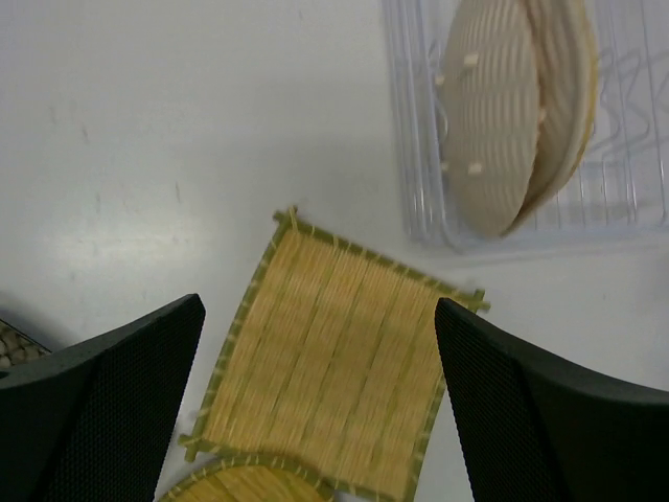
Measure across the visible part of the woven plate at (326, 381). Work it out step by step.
Physical size ≈ 20.9 cm
Edges: (230, 331), (434, 417)
Size in the image = √((434 − 230)² + (417 − 331)²) = 221 px
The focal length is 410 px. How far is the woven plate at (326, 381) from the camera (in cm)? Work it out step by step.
Distance = focal length × physical size / size in the image = 410 × 20.9 / 221 = 38.8 cm
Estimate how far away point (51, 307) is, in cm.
32.9
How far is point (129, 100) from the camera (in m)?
0.35
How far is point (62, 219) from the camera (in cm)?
33.4
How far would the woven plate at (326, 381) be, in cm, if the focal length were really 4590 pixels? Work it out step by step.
Distance = focal length × physical size / size in the image = 4590 × 20.9 / 221 = 434.1 cm
